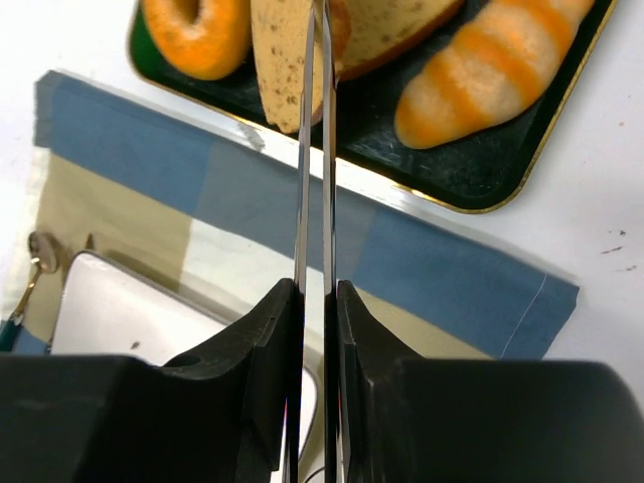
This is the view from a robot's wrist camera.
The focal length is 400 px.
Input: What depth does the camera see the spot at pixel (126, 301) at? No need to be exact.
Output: 35 cm
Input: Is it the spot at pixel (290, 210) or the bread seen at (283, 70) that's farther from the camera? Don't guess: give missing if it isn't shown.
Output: the spot at pixel (290, 210)
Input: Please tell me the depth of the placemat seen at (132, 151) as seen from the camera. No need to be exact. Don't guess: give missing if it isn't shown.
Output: 33 cm
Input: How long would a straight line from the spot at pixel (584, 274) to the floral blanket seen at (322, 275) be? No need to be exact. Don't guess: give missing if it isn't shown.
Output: missing
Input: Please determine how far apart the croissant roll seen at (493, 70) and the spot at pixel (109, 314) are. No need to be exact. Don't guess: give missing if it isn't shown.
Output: 36 cm
